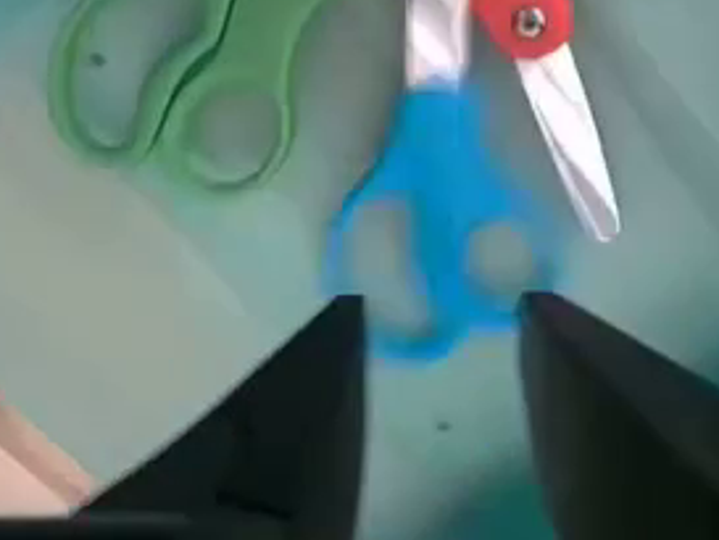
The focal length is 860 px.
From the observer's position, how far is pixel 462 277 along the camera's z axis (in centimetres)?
21.1

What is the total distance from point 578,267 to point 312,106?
74mm

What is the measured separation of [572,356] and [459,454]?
0.155 m

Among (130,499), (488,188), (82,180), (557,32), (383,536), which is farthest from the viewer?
(383,536)

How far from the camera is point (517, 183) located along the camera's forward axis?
196 mm

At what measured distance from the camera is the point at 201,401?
0.823ft

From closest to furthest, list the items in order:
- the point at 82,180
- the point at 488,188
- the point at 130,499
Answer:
the point at 130,499
the point at 488,188
the point at 82,180

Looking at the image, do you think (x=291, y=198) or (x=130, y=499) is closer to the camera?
(x=130, y=499)

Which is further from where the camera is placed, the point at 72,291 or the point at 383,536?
the point at 383,536

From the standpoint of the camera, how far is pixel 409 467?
24.9cm

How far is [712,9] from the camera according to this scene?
0.171m

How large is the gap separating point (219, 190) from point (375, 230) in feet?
0.129

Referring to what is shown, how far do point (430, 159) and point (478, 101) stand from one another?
0.056ft

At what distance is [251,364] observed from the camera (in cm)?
23.9

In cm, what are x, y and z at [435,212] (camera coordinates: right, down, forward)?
(1.8, -1.4, 20.2)

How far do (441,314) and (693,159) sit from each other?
71mm

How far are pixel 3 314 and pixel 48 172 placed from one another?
0.168ft

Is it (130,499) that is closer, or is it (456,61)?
(130,499)

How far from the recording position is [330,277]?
218 millimetres

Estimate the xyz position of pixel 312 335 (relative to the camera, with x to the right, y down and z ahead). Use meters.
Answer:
(-0.005, 0.007, 0.094)

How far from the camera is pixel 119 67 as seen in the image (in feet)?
0.654

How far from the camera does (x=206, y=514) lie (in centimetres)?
5.9

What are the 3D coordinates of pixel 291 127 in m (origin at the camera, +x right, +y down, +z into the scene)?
(-0.016, -0.033, 0.198)
